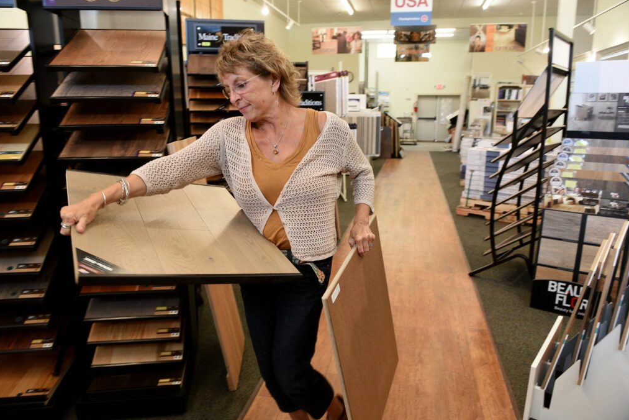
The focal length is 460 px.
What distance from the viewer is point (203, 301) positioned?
3552 mm

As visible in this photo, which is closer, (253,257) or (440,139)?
(253,257)

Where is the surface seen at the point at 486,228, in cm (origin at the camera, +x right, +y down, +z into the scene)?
(205, 22, 547)

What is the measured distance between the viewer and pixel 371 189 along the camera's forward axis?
1.86m

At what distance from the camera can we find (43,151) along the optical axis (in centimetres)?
209

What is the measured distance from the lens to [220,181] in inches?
169

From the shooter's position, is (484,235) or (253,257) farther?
(484,235)

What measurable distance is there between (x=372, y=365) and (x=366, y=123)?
675 centimetres

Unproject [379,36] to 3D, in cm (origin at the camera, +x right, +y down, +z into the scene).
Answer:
(239, -636, 1684)

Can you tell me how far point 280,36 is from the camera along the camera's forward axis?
49.7ft

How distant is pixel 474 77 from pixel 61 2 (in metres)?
14.1

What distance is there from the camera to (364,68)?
1840 centimetres

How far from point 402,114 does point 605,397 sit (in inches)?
694

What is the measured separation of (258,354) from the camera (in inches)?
66.1

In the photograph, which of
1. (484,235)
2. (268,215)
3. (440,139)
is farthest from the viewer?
(440,139)

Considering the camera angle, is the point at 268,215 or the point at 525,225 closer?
the point at 268,215

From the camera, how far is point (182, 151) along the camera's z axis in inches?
63.3

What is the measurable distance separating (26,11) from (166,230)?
4.30 ft

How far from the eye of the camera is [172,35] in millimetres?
2219

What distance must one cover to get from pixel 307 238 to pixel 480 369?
5.33 feet

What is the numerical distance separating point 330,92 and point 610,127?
3.88 metres

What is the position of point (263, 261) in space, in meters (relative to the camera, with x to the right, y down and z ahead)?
(-0.15, 0.15, 1.32)

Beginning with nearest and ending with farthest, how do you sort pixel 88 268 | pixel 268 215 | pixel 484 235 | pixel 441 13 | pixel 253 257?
pixel 88 268, pixel 253 257, pixel 268 215, pixel 484 235, pixel 441 13
